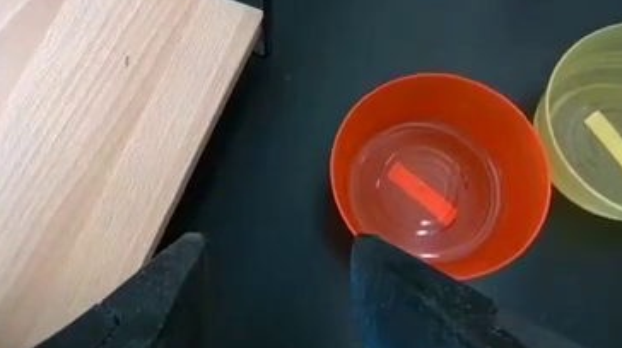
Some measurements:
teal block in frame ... N
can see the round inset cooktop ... N
